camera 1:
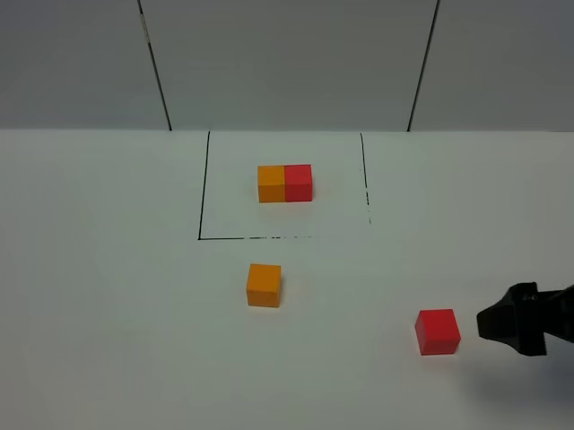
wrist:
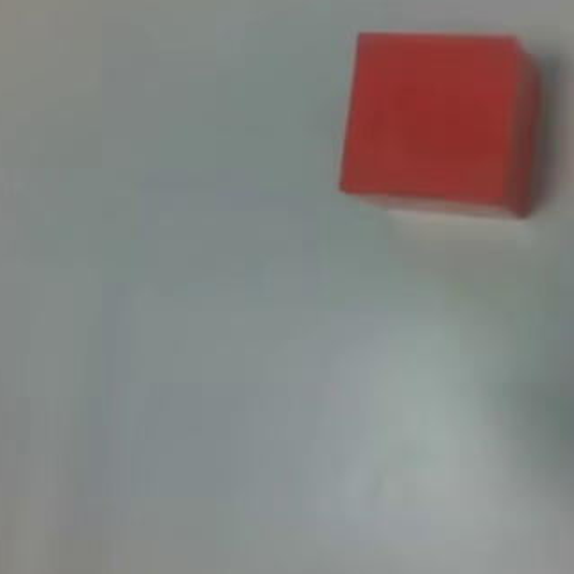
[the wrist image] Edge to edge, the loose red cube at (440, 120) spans 51 millimetres.
